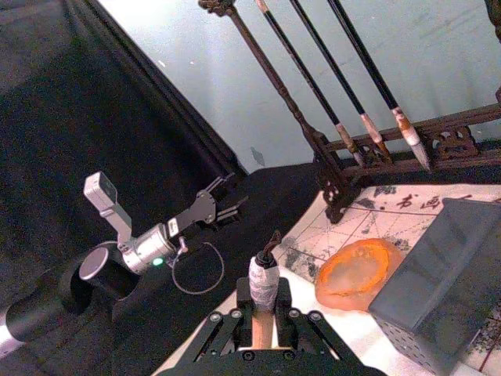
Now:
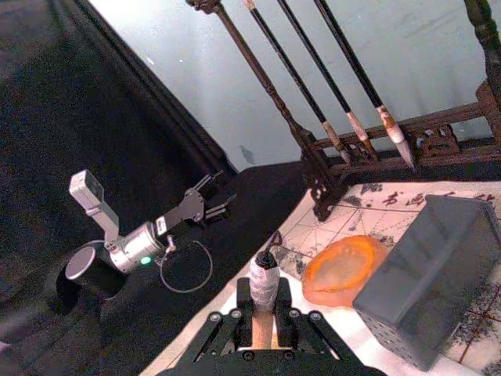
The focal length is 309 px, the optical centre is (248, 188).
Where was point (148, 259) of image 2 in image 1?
[160, 260]
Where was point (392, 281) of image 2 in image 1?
[409, 286]
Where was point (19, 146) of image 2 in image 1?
[35, 147]
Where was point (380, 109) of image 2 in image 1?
[395, 111]
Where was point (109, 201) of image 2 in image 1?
[122, 202]
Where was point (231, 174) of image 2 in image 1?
[241, 175]
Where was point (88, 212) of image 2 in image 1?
[101, 214]
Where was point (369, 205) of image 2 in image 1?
[382, 208]
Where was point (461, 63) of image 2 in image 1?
[479, 63]
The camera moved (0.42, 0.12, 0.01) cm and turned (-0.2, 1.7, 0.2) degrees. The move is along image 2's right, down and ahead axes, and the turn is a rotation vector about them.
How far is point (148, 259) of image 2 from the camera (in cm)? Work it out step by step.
Match in image 1: (160, 260)
Lens distortion: small
Without the rotation = (160, 260) rotated by (0.2, -1.7, -0.2) degrees = (150, 260)
Parallax in x = 150 - 148 = 2 px, too small to triangulate
Estimated depth ~ 50.6 cm
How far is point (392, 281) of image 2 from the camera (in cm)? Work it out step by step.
Match in image 1: (409, 286)
Lens distortion: small
Without the rotation = (409, 286) rotated by (0.2, -1.7, -0.2) degrees = (398, 283)
Parallax in x = 398 - 392 = 6 px, too small to triangulate
Estimated depth ~ 22.4 cm
